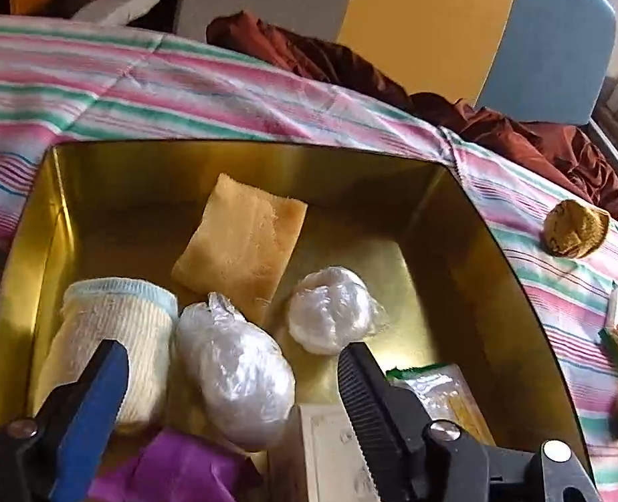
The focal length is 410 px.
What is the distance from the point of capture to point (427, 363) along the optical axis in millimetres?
239

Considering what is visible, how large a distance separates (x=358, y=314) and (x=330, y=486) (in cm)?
9.0

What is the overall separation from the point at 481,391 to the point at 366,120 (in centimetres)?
27.8

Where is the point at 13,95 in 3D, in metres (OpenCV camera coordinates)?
(-0.269, -0.148, 0.289)

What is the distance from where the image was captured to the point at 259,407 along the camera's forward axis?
0.15 m

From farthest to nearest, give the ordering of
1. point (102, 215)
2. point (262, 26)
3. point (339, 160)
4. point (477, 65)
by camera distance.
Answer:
point (477, 65) → point (262, 26) → point (339, 160) → point (102, 215)

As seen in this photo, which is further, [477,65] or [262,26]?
[477,65]

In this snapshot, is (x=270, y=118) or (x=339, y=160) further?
(x=270, y=118)

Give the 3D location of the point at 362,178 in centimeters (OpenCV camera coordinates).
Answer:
(3.8, -5.1, 28.6)

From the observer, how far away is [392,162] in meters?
0.28

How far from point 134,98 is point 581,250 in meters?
0.46

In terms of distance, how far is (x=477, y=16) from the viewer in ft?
2.59

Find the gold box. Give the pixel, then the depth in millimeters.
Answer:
(483, 236), 259 millimeters

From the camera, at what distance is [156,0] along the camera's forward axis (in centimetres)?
64.0

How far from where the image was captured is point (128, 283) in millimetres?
171

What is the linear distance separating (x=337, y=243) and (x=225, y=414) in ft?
0.51

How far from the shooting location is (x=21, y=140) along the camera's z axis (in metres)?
0.25

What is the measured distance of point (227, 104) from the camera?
35.4cm
